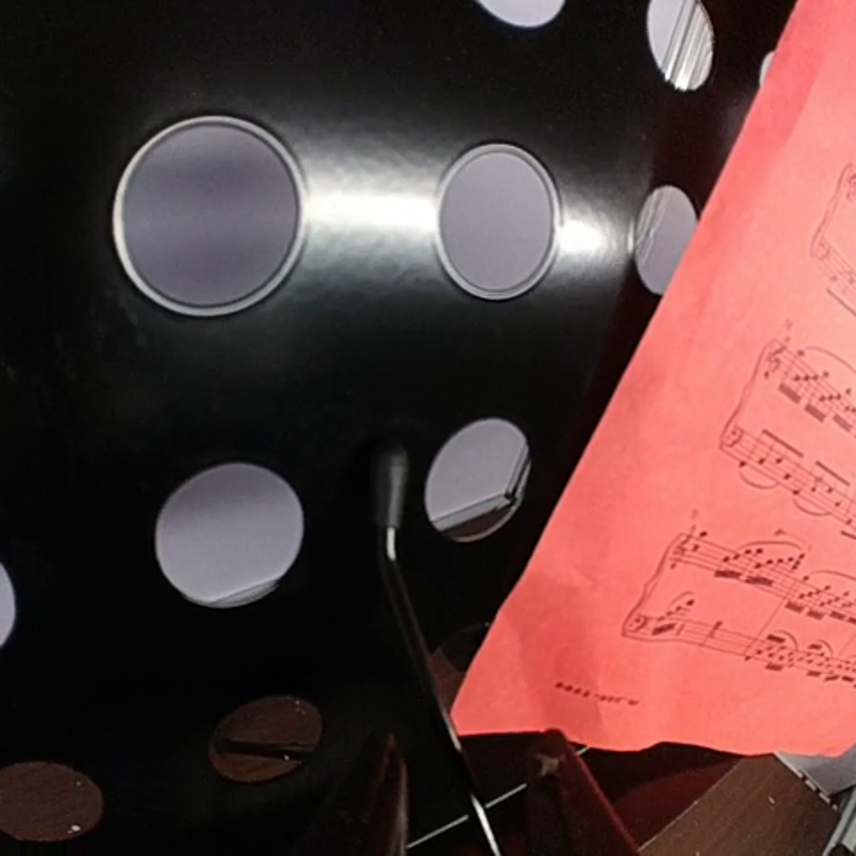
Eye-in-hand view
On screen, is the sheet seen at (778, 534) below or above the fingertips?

above

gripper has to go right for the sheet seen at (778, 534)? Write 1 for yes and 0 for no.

1

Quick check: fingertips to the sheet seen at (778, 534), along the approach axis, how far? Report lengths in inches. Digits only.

1.8

